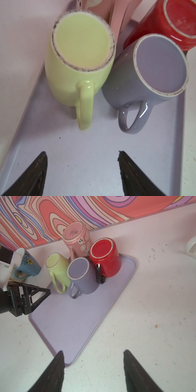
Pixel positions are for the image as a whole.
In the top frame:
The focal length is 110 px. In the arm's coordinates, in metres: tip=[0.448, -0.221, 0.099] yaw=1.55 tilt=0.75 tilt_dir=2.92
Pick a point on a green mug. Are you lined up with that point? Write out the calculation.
Green mug: pixel (78, 59)
Going straight down, the gripper lands at: (72, 145)
Error right in the image ≈ -0.008 m, after correcting for the viewing angle (in raw pixels, the point is right of the landing spot)
Error up in the image ≈ 0.075 m
Image right, in the arm's axes = (cos(yaw), sin(yaw)) = (cos(1.55), sin(1.55)) = (0.021, 1.000)
Image up, in the arm's axes = (-sin(yaw), cos(yaw)) = (-1.000, 0.021)
Move = error right * image right + error up * image up = -0.008 * (0.021, 1.000) + 0.075 * (-1.000, 0.021) = (-0.075, -0.006) m
Target = tip + move = (0.448, -0.221) + (-0.075, -0.006) = (0.373, -0.227) m
Distance to move = sqrt((-0.075)^2 + (-0.006)^2) = 0.075 m
Lined up (within 0.02 m)? 0.075 >= 0.02, so no
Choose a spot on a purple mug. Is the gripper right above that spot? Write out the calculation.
Purple mug: pixel (146, 76)
Going straight down, the gripper lands at: (72, 145)
Error right in the image ≈ 0.069 m
Error up in the image ≈ 0.074 m
Image right, in the arm's axes = (cos(yaw), sin(yaw)) = (cos(1.55), sin(1.55)) = (0.021, 1.000)
Image up, in the arm's axes = (-sin(yaw), cos(yaw)) = (-1.000, 0.021)
Move = error right * image right + error up * image up = 0.069 * (0.021, 1.000) + 0.074 * (-1.000, 0.021) = (-0.073, 0.071) m
Target = tip + move = (0.448, -0.221) + (-0.073, 0.071) = (0.375, -0.150) m
Distance to move = sqrt((-0.073)^2 + 0.071^2) = 0.102 m
Lined up (within 0.02 m)? 0.102 >= 0.02, so no
